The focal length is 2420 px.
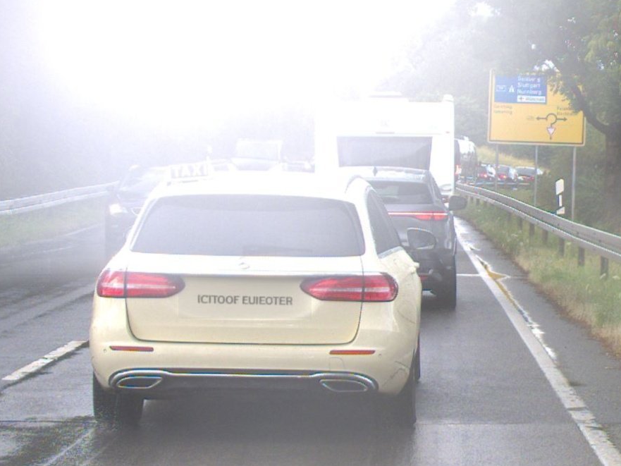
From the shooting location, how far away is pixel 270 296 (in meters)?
12.9

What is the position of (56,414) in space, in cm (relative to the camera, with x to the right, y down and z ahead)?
(-151, 108, 1451)

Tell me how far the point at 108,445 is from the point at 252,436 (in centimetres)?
83

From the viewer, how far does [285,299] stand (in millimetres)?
12864

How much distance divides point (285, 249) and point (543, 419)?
7.79ft

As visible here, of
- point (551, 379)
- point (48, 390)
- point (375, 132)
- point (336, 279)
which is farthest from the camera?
point (375, 132)

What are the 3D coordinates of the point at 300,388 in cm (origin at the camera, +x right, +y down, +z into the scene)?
(-5, 82, 1280)

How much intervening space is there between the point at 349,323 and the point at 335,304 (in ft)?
0.41

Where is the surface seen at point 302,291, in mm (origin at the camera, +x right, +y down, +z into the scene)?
(-46, 309, 12870)

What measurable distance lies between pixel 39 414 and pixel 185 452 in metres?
1.91

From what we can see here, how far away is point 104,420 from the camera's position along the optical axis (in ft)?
42.4

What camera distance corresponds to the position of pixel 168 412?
12899mm

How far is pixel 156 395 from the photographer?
12831 mm

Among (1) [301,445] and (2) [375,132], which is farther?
(2) [375,132]

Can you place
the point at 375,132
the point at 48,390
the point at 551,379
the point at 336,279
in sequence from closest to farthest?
1. the point at 336,279
2. the point at 48,390
3. the point at 551,379
4. the point at 375,132

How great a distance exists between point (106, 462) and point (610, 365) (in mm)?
6845

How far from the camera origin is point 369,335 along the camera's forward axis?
42.2 ft

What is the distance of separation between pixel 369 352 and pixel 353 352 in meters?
0.09

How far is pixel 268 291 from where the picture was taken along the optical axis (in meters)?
12.9

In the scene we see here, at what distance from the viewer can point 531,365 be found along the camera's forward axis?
729 inches

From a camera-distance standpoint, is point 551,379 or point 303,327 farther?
point 551,379

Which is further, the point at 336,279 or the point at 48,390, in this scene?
the point at 48,390

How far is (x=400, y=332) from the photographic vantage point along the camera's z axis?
12.9 meters
